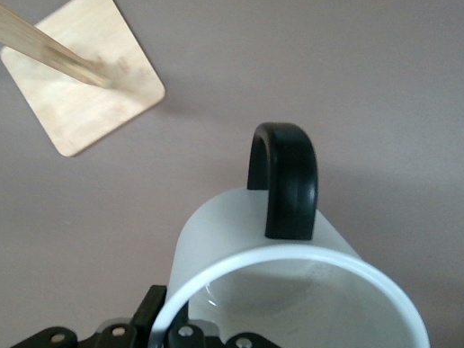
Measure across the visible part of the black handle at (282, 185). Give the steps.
Actual size: about 4.0 cm
Edges: (280, 238), (285, 123)
Size in the image = sqrt((285 - 280)^2 + (238 - 123)^2) = 115 px
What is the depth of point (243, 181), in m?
0.455
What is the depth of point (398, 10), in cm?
42.2
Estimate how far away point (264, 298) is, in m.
0.194
